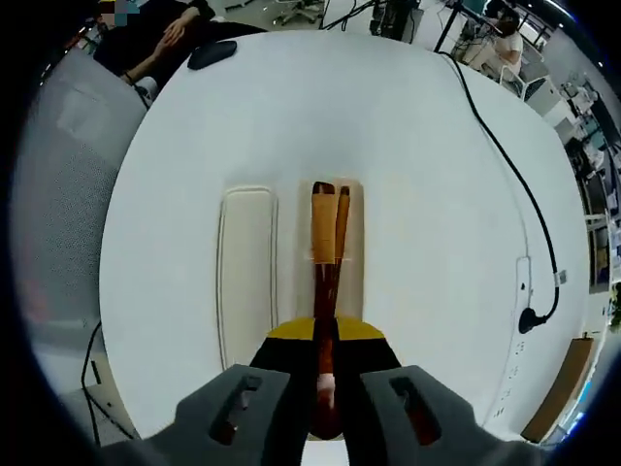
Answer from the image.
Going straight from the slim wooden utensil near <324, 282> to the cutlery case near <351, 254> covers 0.053 m.
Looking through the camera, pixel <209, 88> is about 0.223 m away.
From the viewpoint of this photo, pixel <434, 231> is 0.179 m away.
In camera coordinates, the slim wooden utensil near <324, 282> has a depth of 0.122 m.
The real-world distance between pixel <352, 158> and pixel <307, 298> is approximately 0.137 m.
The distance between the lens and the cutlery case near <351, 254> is 0.169 m.
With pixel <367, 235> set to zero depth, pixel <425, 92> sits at 0.056 m.
